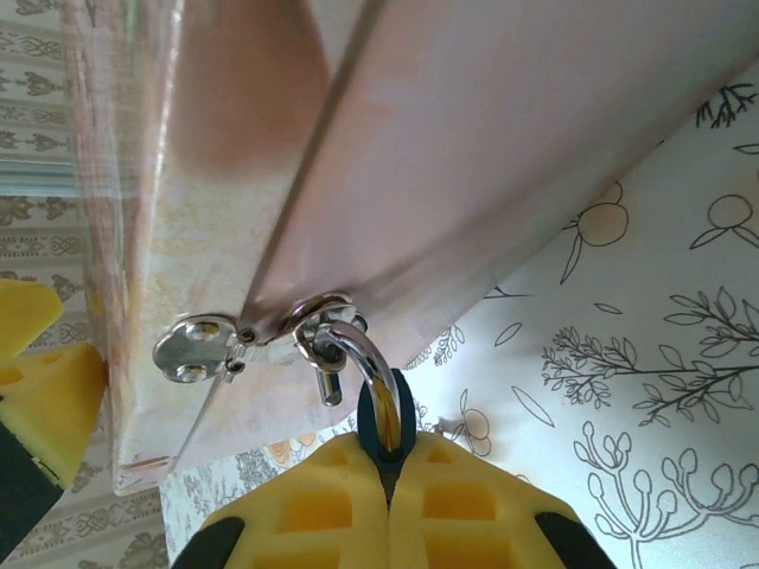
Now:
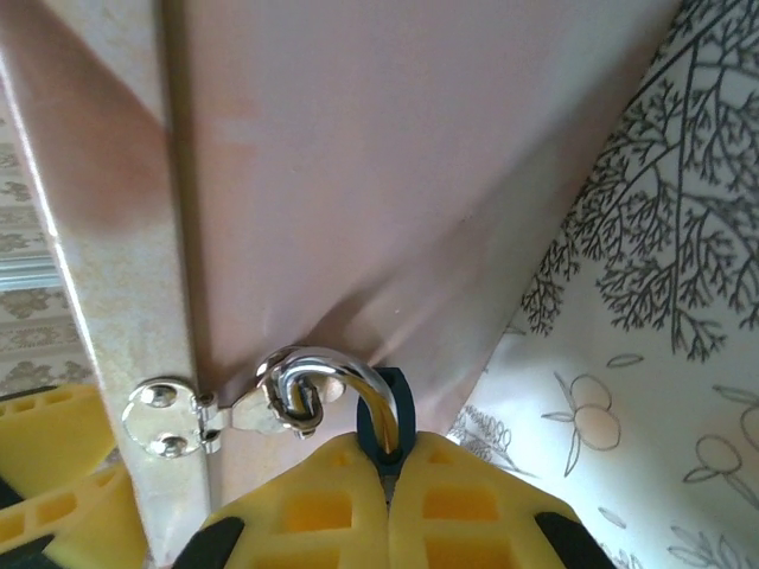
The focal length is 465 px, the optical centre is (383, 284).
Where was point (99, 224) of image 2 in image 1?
moved
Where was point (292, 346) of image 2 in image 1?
moved
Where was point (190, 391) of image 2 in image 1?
moved
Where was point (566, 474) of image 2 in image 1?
[562, 282]
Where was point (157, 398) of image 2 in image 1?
moved
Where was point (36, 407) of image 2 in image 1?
out of view
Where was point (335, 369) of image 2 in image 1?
moved
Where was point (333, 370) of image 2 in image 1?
moved
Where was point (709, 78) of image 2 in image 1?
out of view
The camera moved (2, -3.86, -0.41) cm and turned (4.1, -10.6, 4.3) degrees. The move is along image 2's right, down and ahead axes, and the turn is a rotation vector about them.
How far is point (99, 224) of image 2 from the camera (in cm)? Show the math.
Match in image 1: it moved, so can't triangulate
Estimated depth ≈ 5.4 cm
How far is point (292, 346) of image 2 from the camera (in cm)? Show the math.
Match in image 1: it moved, so can't triangulate
Estimated depth ≈ 8.2 cm
